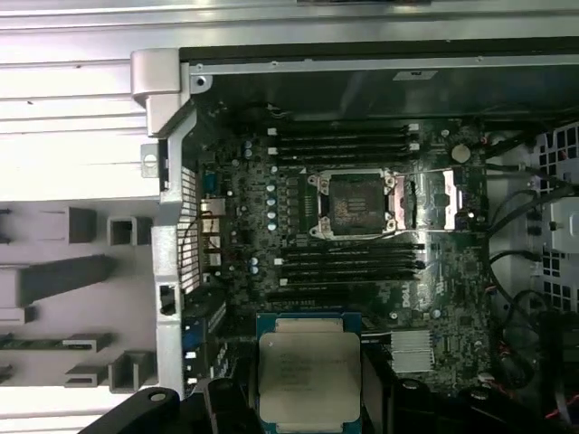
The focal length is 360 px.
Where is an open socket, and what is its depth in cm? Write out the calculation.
Position in the image: (353, 203)
Opposite edges: (317, 205), (392, 203)
Size in the image = √((392 - 317)² + (205 - 203)²) = 75 px
Physical size ≈ 8.0 cm
Depth = focal length × physical size / size in the image = 360 × 8.0 / 75 = 38.4 cm
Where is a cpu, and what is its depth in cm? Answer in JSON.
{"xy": [308, 374], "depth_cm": 14.5}
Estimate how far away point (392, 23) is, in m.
0.404
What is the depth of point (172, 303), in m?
0.235
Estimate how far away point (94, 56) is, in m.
0.406
